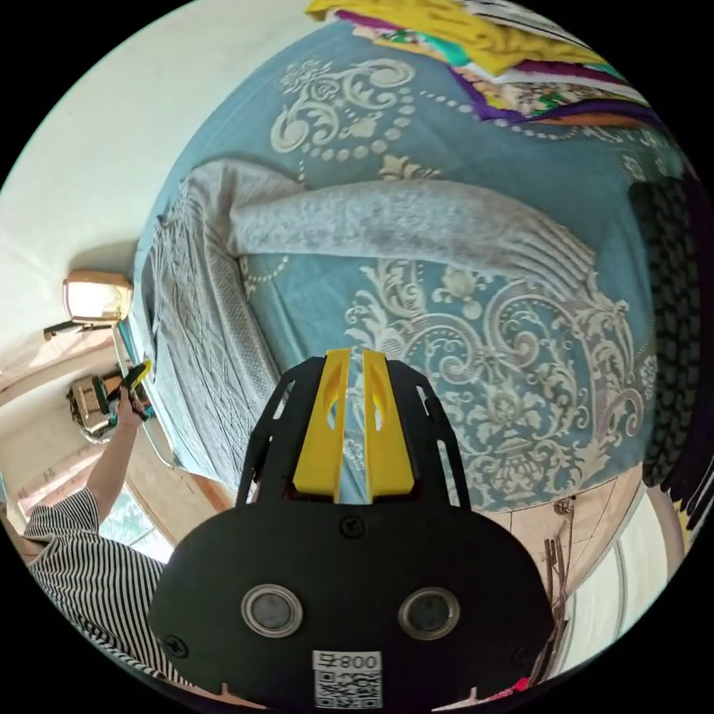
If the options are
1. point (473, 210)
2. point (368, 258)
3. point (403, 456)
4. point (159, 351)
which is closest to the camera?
point (403, 456)

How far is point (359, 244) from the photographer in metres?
0.19

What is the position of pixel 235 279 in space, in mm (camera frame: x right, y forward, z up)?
(-179, 282, 114)

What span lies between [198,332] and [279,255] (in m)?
0.26

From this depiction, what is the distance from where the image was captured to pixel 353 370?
25.6 centimetres

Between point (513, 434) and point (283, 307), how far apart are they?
0.31 meters

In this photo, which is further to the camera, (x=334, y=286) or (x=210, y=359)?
(x=210, y=359)

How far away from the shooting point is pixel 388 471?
0.210 ft

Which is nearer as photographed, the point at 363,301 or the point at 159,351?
the point at 363,301

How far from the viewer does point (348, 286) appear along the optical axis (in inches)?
8.81

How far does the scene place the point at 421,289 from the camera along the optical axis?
195mm

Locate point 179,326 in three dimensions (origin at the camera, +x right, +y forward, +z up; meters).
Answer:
(-0.405, 0.398, 0.070)

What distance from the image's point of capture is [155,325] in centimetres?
47.5

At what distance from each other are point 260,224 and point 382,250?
158 millimetres

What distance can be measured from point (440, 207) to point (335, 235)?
10.2 centimetres

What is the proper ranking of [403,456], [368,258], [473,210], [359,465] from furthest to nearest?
1. [359,465]
2. [368,258]
3. [473,210]
4. [403,456]

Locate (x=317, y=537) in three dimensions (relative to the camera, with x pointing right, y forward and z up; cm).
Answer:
(-0.9, 4.1, -4.3)

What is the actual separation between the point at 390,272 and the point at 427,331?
0.221ft

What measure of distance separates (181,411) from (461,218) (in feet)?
2.71

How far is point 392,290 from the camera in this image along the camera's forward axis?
8.13 inches

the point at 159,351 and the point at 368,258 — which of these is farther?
the point at 159,351

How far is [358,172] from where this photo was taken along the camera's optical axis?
183 mm

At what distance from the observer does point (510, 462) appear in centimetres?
19.5
